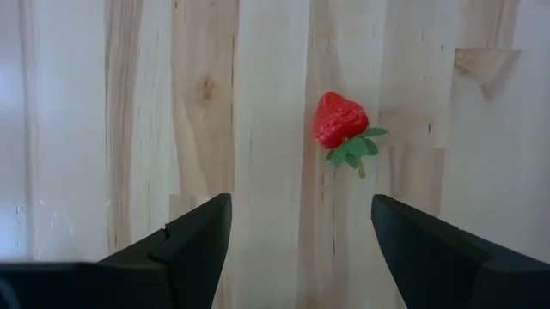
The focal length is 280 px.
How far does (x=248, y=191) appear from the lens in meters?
0.18

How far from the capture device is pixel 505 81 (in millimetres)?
172

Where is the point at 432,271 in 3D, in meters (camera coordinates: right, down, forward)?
(0.040, 0.030, 0.071)

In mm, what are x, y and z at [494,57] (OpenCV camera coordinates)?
(134, -62, 170)

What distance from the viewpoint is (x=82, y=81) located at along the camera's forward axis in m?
0.18

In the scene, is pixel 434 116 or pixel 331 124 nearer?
pixel 331 124

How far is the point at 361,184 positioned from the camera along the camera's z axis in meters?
0.18

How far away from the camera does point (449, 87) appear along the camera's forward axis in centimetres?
17.3

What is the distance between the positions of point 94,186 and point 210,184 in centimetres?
8.1

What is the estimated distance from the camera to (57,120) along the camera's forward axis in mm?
186

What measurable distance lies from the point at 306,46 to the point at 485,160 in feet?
0.45

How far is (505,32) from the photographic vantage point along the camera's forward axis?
6.63 inches

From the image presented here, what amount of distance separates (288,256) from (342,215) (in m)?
0.05

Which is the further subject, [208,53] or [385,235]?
[208,53]

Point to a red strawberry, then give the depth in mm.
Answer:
(341,122), 153 mm

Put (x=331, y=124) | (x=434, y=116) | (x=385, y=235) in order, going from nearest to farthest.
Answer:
(x=385, y=235) < (x=331, y=124) < (x=434, y=116)

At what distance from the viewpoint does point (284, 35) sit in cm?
17.4

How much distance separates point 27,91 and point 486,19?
0.30 m
